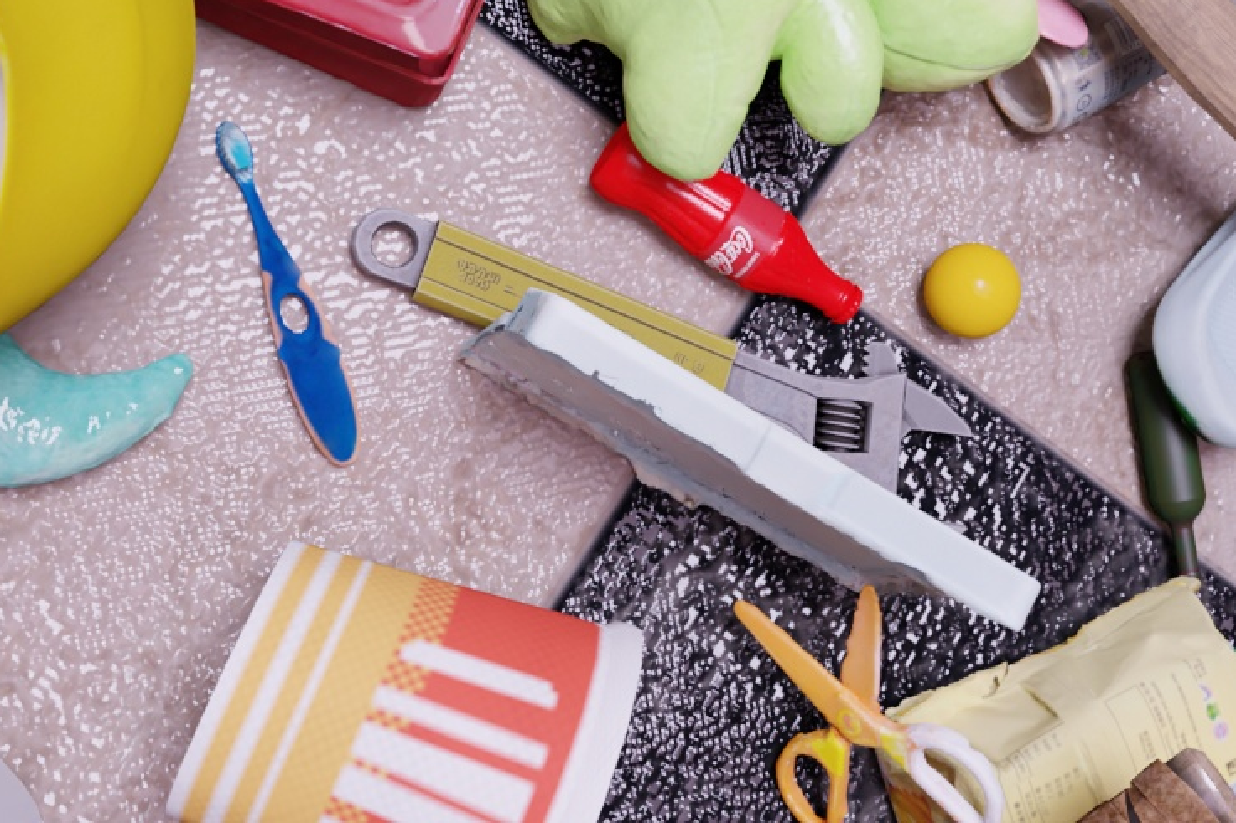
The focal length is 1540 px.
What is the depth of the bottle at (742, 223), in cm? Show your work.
Opposite edges: (605, 146), (859, 309)
Real span: about 12.0 cm
Span in the image = sqrt((859 - 605)^2 + (309 - 146)^2) = 302 px
Distance from the camera = focal length * real span / span in the image = 1540 * 12.0 / 302 = 61.2 cm
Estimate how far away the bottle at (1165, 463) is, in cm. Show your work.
Opposite edges: (1147, 351), (1185, 576)
Real span: about 10.0 cm
Span in the image = sqrt((1185 - 1147)^2 + (576 - 351)^2) = 228 px
Distance from the camera = focal length * real span / span in the image = 1540 * 10.0 / 228 = 67.5 cm
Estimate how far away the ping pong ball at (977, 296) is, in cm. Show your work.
Opposite edges: (921, 290), (1021, 290)
Real span: about 4.2 cm
Span in the image = 1021 - 921 = 100 px
Distance from the camera = focal length * real span / span in the image = 1540 * 4.2 / 100 = 64.7 cm
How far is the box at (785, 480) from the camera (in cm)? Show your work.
Opposite edges: (492, 323), (1016, 631)
Real span: about 21.8 cm
Span in the image = sqrt((1016 - 492)^2 + (631 - 323)^2) = 608 px
Distance from the camera = focal length * real span / span in the image = 1540 * 21.8 / 608 = 55.2 cm
